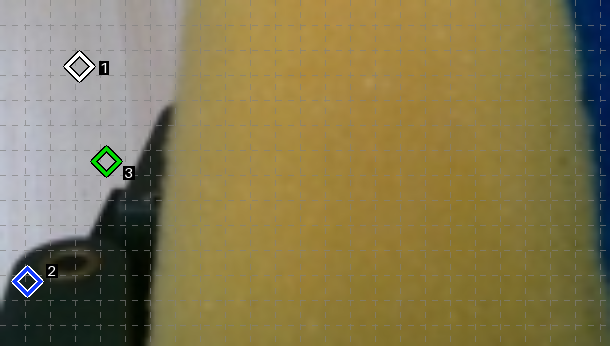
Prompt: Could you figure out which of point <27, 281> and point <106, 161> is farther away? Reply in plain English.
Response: Measured from the camera, the farther of point <27, 281> and point <106, 161> is point <106, 161>.

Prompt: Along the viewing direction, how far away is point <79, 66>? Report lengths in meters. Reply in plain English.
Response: Relative to the camera, point <79, 66> sits at a depth of 0.216 metres.

